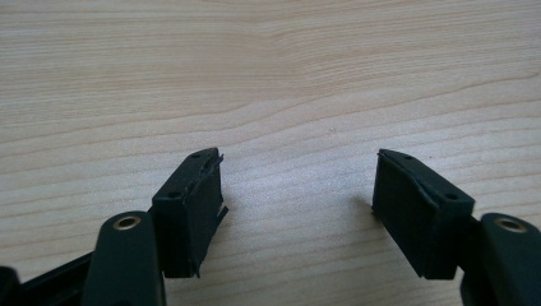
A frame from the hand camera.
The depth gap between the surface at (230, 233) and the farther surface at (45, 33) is 55 mm.
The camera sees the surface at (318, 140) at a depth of 125 mm.
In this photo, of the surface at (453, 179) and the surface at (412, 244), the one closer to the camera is the surface at (412, 244).
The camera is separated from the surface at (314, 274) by 97 mm.
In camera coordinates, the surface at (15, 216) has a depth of 105 mm.
